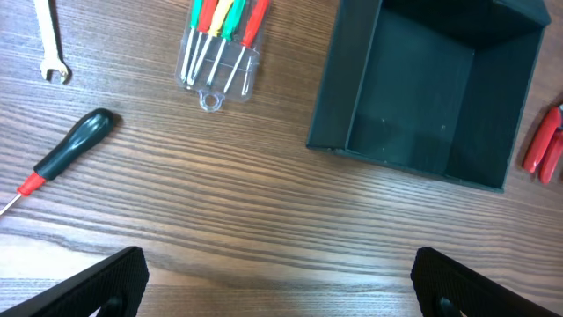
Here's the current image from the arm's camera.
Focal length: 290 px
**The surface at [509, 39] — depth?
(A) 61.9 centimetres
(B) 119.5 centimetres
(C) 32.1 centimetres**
C

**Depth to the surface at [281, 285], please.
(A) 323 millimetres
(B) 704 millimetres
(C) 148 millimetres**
A

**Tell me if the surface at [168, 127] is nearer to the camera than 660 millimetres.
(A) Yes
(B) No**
A

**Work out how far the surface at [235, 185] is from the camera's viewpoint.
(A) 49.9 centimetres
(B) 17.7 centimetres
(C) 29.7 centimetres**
C

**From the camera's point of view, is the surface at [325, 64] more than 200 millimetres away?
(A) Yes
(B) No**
A

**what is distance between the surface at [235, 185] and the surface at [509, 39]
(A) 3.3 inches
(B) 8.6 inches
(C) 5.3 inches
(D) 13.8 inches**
D

